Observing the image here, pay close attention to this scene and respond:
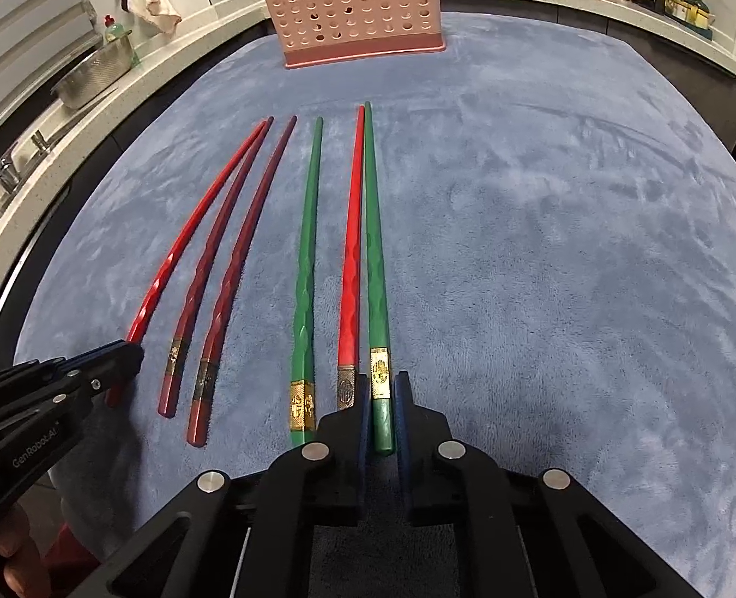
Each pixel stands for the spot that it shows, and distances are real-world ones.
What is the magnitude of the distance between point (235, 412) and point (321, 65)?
35.5cm

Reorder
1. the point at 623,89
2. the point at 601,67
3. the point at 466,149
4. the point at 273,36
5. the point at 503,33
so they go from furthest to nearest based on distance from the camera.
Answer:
1. the point at 273,36
2. the point at 503,33
3. the point at 601,67
4. the point at 623,89
5. the point at 466,149

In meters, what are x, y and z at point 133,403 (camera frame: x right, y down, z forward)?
(-0.126, 0.055, 0.142)

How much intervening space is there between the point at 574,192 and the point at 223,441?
0.212 meters

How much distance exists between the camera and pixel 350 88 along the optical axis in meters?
0.257

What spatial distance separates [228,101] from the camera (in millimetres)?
309

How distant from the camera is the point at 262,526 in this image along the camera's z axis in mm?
51

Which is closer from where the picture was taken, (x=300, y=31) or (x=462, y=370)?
(x=462, y=370)

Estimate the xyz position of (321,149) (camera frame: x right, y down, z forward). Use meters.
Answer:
(-0.032, -0.100, 0.210)

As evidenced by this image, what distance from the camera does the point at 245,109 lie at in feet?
0.921

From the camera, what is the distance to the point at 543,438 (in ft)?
0.331

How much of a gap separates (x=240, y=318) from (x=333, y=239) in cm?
6.0

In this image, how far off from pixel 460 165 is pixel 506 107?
3.37 inches

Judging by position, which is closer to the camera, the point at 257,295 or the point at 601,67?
the point at 257,295

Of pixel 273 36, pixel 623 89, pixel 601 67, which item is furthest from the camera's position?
pixel 273 36

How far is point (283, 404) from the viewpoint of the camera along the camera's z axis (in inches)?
5.03

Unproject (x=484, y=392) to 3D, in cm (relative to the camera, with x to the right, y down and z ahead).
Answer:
(4.2, 3.4, 11.5)

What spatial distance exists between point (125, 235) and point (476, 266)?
0.259 meters

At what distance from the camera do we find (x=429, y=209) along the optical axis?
6.47 inches

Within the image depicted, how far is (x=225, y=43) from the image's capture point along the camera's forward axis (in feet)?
1.658

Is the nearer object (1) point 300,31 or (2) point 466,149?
(2) point 466,149

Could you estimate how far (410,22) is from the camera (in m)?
0.258

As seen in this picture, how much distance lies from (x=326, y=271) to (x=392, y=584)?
0.134 metres
